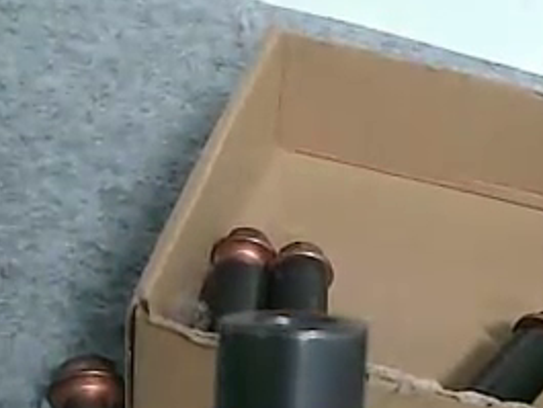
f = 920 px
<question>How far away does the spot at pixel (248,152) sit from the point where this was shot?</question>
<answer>0.318m</answer>
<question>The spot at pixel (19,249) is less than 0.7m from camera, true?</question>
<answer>yes</answer>
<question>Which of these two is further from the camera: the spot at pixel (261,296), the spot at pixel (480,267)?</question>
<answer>the spot at pixel (480,267)</answer>
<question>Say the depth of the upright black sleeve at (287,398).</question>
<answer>0.109m</answer>
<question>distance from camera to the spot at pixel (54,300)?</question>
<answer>0.287m</answer>
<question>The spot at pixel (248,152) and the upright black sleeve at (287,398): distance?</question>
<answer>0.213m</answer>
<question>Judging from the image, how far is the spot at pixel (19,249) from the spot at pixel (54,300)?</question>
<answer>0.027m</answer>
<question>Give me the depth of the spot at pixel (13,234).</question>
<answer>0.309m</answer>
